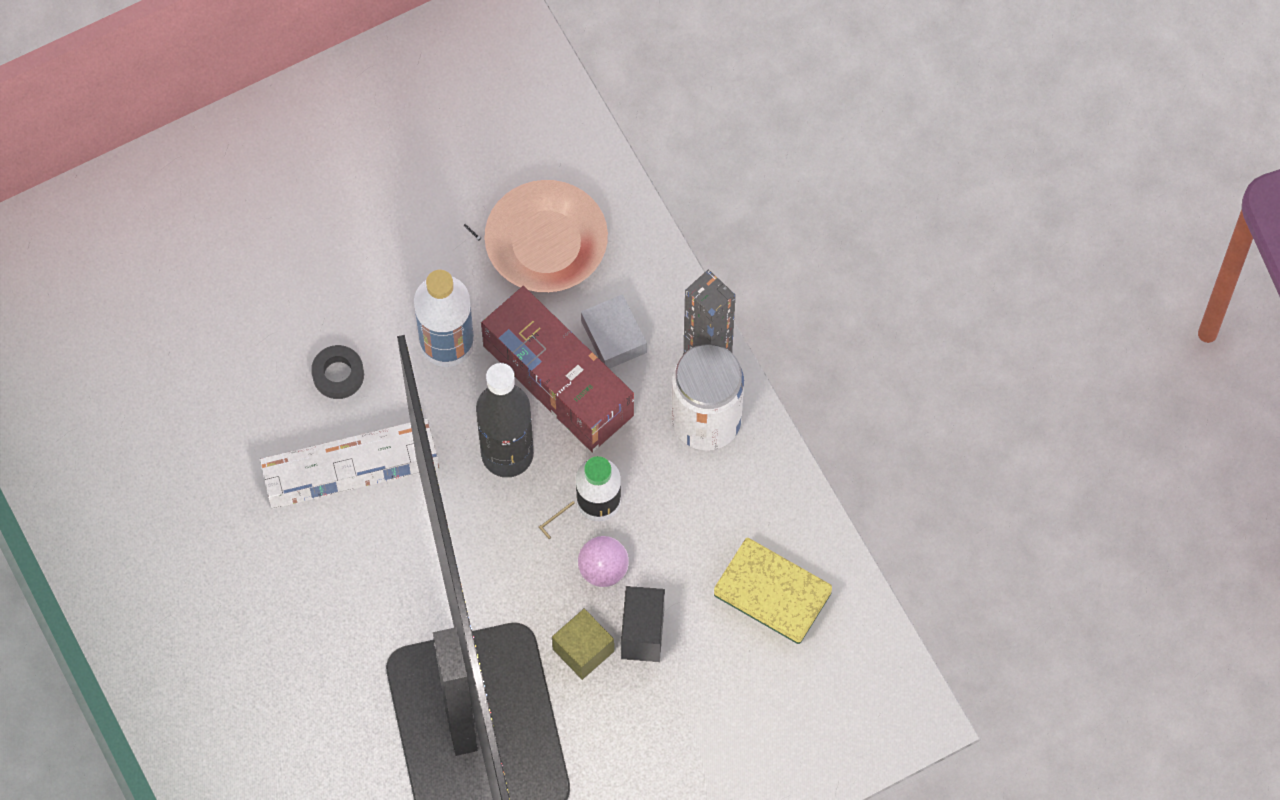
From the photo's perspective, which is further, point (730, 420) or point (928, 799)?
point (928, 799)

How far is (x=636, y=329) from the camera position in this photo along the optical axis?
4.27 metres

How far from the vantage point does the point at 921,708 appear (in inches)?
162.73

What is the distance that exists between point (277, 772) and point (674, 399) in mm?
601

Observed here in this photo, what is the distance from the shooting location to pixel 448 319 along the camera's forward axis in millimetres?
4170

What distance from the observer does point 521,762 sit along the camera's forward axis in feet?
13.45

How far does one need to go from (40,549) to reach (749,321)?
1.42 m

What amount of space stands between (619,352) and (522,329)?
0.12m

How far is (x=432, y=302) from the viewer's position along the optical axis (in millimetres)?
4156

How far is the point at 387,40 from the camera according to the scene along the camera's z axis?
4.44 m

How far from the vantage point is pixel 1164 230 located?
17.637 feet

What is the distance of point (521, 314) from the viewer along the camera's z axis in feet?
13.88

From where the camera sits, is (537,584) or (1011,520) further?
(1011,520)

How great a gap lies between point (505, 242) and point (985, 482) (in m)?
1.14

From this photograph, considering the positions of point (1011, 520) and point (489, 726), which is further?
point (1011, 520)

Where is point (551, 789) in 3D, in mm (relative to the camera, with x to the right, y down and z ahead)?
(-97, 426, 4089)

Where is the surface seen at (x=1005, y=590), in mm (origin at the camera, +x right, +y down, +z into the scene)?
(505, 263, 5173)
